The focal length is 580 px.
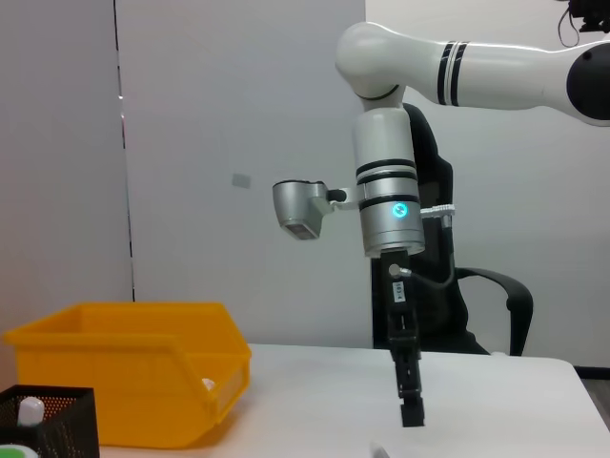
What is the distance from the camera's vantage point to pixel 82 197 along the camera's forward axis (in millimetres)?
827

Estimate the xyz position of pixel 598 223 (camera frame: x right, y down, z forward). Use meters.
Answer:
(1.284, -0.033, 2.514)

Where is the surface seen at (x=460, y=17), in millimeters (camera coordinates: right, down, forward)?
(681, -897, 2456)

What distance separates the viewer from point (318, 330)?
933 millimetres

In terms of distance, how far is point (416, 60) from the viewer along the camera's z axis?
0.547m

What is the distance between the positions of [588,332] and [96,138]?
2.416 meters

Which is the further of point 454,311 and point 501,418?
point 454,311

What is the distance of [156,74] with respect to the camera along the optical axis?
0.934 m

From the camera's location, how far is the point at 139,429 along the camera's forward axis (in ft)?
1.893

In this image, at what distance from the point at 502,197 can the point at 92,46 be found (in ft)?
6.846

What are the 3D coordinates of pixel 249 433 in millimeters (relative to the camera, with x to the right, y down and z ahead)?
(-51, 211, 609)

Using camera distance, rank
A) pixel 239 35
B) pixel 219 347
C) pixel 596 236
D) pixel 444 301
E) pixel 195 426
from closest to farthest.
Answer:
pixel 195 426 → pixel 219 347 → pixel 239 35 → pixel 444 301 → pixel 596 236

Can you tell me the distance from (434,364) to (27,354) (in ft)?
1.670

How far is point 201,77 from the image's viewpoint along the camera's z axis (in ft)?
3.024

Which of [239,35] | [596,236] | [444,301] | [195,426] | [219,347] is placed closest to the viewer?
[195,426]

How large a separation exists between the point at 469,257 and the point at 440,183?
0.789 m

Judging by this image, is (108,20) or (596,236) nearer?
(108,20)

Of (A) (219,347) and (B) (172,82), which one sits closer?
(A) (219,347)

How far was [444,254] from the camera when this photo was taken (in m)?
1.903

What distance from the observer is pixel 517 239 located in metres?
2.582

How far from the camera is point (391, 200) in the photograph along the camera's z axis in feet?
1.783

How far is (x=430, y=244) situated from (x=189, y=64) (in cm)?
121.4

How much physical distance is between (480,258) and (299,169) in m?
1.910
